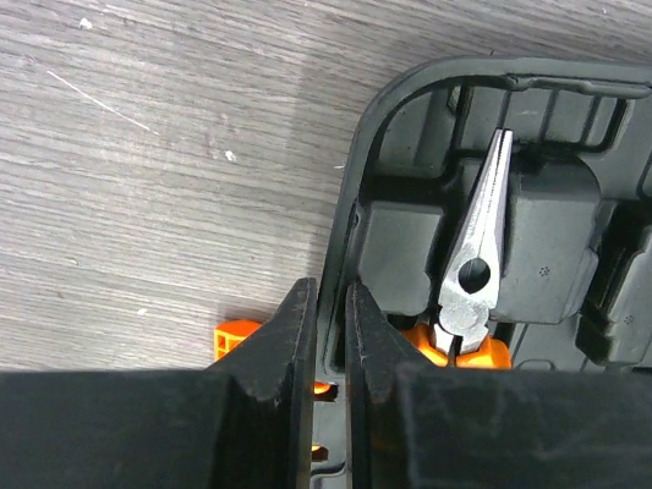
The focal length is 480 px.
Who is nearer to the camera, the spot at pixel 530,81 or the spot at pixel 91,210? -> the spot at pixel 530,81
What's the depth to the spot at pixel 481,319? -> 15.3 cm
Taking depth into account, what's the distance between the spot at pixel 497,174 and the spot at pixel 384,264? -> 4.2 cm
